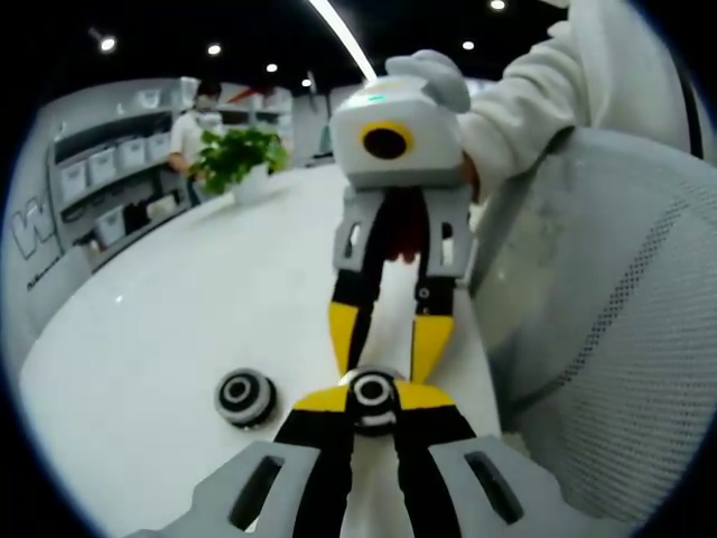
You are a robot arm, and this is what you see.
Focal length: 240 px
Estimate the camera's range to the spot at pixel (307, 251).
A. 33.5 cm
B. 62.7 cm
A
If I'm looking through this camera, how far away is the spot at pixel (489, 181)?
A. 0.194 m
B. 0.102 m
A
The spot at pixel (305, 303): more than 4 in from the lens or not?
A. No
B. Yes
B
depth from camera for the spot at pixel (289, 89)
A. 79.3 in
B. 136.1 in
B
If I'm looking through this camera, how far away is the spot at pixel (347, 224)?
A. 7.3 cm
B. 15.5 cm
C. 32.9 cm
B
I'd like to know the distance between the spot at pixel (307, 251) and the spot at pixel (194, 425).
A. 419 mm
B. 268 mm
B
